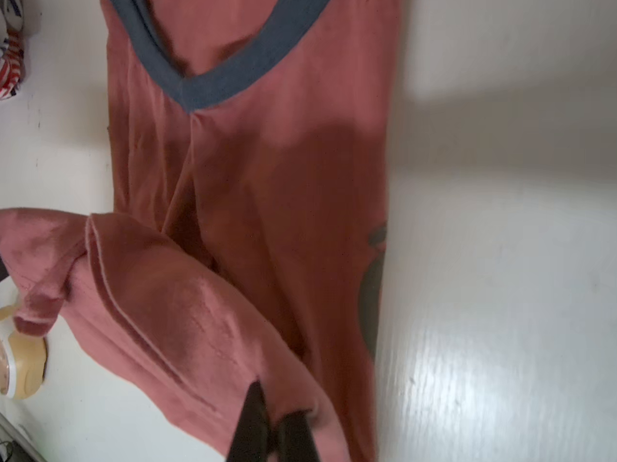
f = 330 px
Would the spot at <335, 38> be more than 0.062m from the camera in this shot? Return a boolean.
True
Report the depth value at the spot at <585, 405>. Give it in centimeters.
Around 15.0cm.
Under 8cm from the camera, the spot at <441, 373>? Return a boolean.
False
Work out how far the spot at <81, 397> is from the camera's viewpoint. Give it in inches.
Looks like 13.9in.
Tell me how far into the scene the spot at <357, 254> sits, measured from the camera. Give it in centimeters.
The camera is 17.2cm from the spot at <357, 254>.
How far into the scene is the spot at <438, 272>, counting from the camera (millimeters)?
The depth is 163mm.
